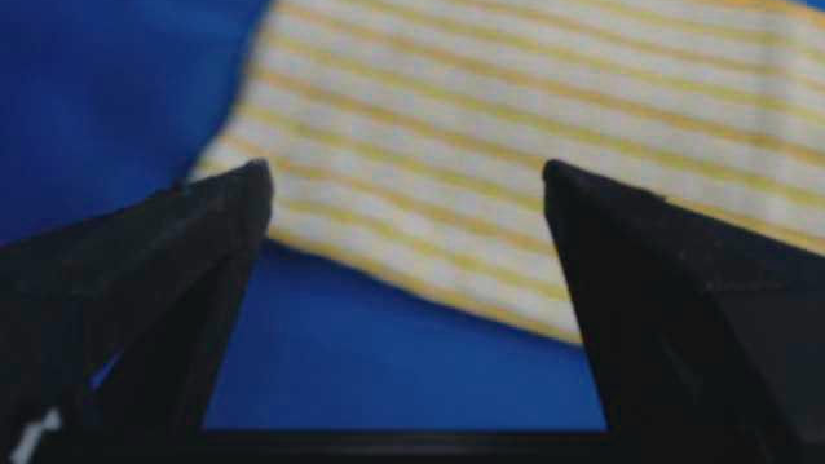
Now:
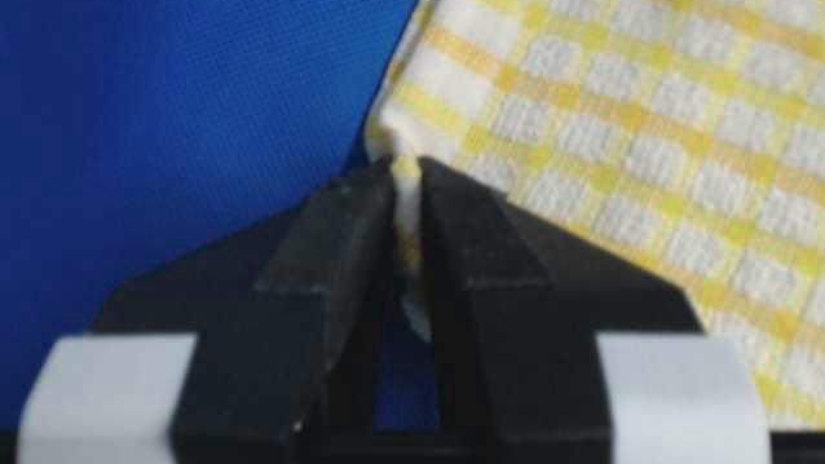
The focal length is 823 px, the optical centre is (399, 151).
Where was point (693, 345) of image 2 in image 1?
moved
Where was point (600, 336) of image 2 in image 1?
on the gripper
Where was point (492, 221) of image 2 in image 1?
on the gripper
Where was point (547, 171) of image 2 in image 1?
[289, 152]
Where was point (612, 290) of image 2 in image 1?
on the gripper
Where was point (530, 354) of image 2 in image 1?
on the gripper
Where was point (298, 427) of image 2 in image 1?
on the gripper
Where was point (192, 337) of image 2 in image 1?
on the gripper
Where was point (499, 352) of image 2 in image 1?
on the gripper
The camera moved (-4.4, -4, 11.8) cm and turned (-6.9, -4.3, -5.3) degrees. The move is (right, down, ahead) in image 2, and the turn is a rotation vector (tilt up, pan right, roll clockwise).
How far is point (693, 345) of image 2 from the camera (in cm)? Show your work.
Same point in image 1: it moved, so can't triangulate
Depth by eye ~ 7.8 cm
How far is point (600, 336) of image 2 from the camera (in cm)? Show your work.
Same point in image 1: it moves with the camera, so can't triangulate
Depth by eye ~ 8.3 cm
